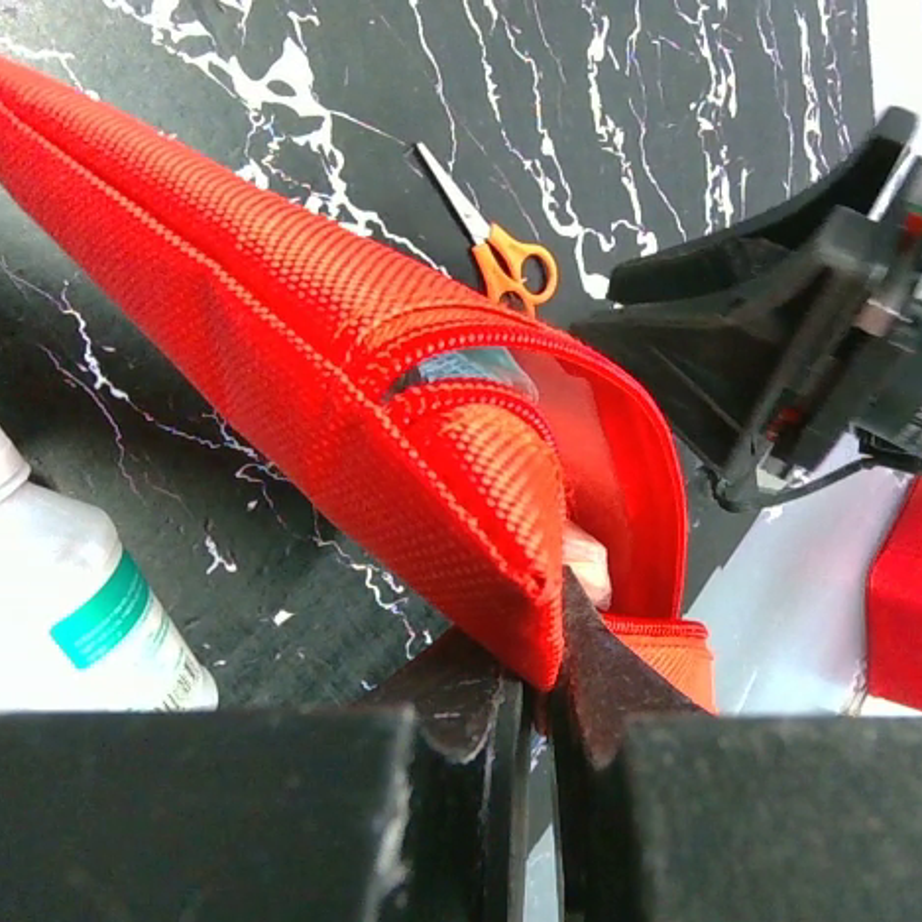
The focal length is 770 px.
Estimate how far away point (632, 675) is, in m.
0.088
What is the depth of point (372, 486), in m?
0.103
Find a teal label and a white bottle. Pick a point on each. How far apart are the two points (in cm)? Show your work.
Teal label: pixel (87, 633), depth ≈ 17.4 cm
White bottle: pixel (48, 618), depth ≈ 16.8 cm
Difference across the image ≈ 0.7 cm
Depth difference = 17.4 - 16.8 = 0.6 cm
Distance = √(difference across the image² + depth difference²) = √(0.7² + 0.6²) = 0.9 cm
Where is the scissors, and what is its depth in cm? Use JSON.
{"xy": [512, 264], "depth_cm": 32.0}
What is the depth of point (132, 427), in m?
0.218
